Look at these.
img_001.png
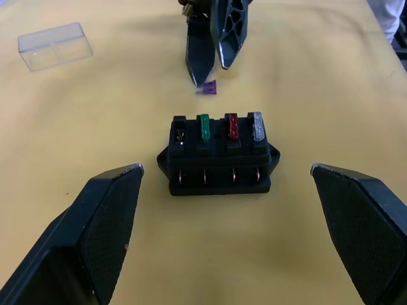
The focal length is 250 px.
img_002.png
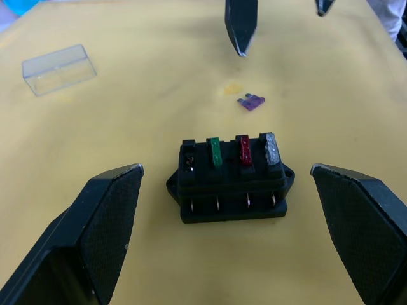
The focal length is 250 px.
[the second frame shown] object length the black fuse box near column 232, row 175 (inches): 3.3
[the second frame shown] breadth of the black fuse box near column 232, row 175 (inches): 1.8
